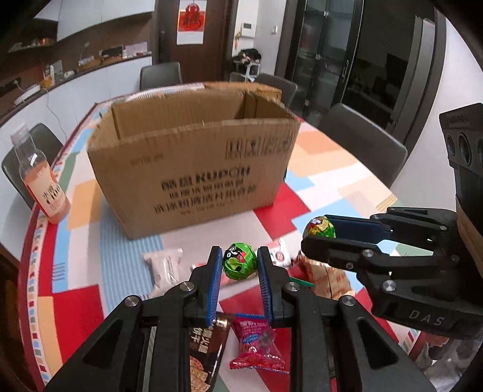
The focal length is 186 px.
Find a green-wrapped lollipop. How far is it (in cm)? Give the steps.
Location: (239, 259)
Opposite edges: (239, 242), (239, 280)
Span in pixels = 280 − 242 = 38 px
True span ≈ 2.6 cm
Depth = focal length × true span / span in pixels = 186 × 2.6 / 38 = 12.7 cm
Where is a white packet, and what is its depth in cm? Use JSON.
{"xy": [164, 266], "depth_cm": 18.8}
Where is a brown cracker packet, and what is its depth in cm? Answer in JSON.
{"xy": [207, 349], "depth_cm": 14.1}
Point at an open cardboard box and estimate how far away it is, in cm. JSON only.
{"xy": [193, 169], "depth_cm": 18.3}
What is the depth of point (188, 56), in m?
1.696
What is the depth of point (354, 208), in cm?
32.4
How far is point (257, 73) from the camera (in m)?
1.820
